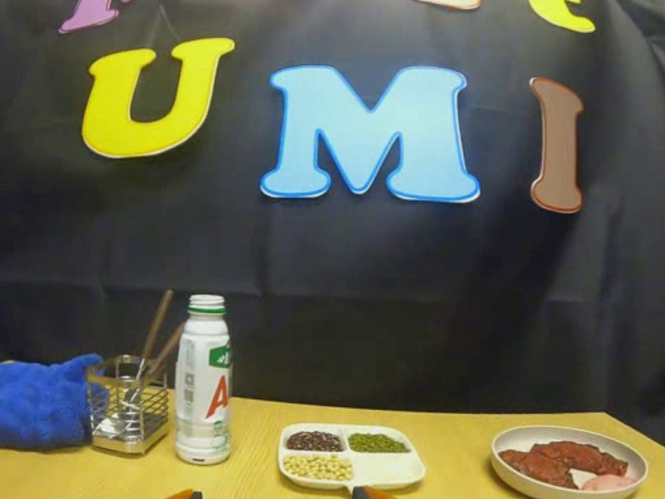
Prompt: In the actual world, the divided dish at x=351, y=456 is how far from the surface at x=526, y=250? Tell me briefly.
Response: About 48.8 cm.

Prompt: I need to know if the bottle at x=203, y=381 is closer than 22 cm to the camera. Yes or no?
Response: No

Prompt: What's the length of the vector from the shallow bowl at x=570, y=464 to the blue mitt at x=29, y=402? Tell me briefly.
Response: Roughly 64.3 cm in a straight line.

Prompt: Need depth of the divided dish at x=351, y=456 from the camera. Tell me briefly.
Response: It's roughly 42.8 cm from the lens.

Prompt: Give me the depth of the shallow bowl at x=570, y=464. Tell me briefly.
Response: About 39.8 cm from the camera.

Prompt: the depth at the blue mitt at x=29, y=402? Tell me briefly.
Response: About 35.8 cm.

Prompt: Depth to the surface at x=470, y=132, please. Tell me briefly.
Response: Looks like 70.3 cm.

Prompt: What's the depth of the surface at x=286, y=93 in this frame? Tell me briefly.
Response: About 72.1 cm.

